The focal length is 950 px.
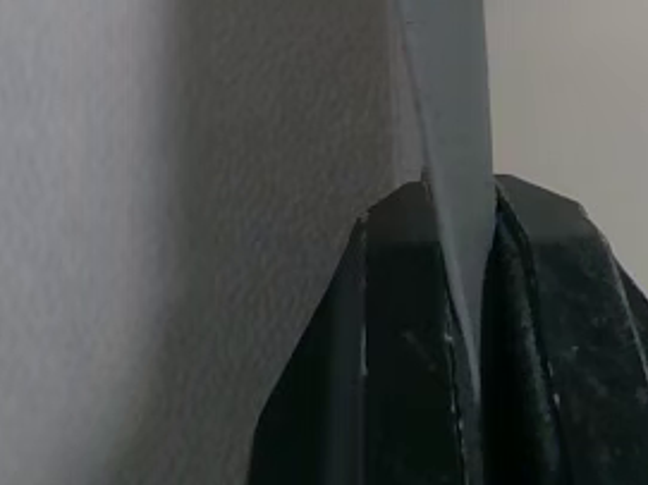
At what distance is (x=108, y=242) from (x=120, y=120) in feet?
0.05

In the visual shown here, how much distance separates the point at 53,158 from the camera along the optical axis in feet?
0.33

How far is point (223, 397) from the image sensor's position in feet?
0.30

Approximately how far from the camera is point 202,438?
0.295ft

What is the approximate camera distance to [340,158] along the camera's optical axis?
0.10 m

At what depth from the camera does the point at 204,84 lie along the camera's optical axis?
106 millimetres

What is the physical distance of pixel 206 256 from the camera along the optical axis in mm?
98

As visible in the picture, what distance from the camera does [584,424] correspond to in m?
0.06

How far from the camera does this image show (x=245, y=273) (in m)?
0.10

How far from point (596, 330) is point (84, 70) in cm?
6.5

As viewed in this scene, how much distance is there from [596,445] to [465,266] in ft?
0.06

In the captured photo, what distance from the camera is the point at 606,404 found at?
63 mm

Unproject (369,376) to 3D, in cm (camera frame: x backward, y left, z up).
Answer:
(-6.5, -0.3, -0.9)

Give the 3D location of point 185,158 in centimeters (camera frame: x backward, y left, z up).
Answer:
(-10.2, 1.5, 0.9)

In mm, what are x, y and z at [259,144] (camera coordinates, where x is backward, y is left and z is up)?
(-103, 7, 11)

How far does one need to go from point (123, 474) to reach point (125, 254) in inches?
0.85
